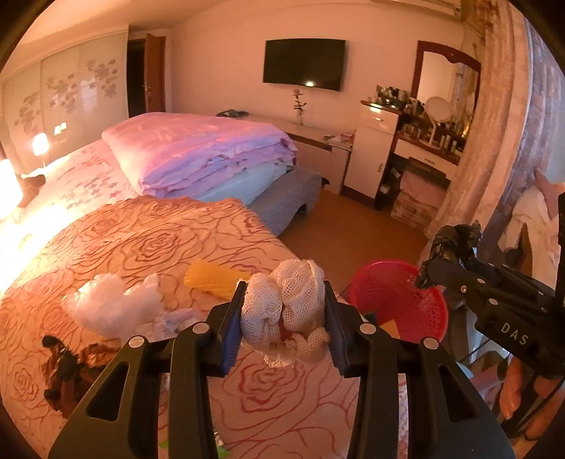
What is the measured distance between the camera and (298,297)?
97mm

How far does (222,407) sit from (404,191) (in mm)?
1687

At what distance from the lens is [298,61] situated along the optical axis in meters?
1.603

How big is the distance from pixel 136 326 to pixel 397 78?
2057 millimetres

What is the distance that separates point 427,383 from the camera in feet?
0.141

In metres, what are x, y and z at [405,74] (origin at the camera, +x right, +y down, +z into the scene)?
(0.991, -1.296, 1.186)

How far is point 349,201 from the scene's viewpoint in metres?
1.661

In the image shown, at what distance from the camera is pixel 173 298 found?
244 millimetres

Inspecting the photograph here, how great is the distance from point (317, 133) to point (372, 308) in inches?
67.78

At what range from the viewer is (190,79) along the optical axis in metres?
2.685

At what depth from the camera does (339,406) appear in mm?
164

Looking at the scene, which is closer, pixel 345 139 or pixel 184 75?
pixel 345 139

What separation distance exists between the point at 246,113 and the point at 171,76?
233.8 centimetres

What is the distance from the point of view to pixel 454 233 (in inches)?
5.40

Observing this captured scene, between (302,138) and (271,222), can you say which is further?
(302,138)

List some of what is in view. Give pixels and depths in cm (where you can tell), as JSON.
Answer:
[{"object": "net wad", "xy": [286, 304]}, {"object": "basket", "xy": [399, 307], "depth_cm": 42.1}, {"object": "bed", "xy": [148, 247], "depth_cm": 30.4}]

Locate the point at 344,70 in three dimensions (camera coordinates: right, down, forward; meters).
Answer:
(0.554, -1.462, 1.473)
